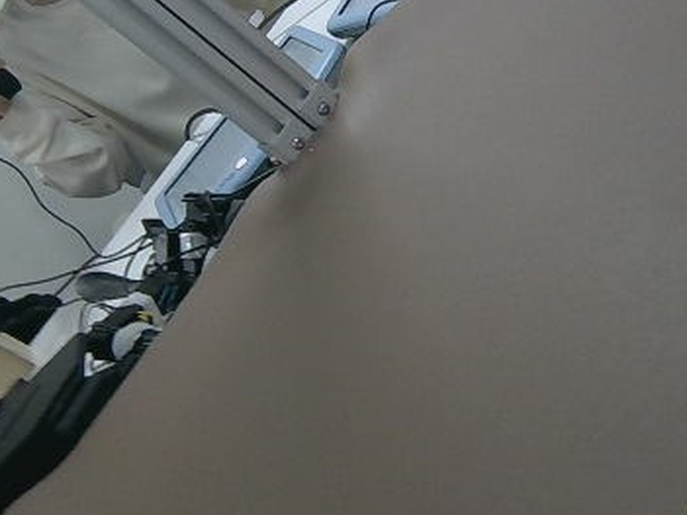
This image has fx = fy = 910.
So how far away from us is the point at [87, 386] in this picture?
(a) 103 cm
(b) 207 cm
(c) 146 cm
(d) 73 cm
d
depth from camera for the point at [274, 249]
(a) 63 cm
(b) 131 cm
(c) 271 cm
a
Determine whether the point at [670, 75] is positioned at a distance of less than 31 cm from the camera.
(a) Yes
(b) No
b
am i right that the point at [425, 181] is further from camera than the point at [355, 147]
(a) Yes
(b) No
b
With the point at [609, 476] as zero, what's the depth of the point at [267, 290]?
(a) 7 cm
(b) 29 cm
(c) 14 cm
b
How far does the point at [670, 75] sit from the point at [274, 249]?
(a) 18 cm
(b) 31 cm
b
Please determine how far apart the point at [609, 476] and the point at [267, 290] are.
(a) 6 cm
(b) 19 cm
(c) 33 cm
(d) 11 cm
c
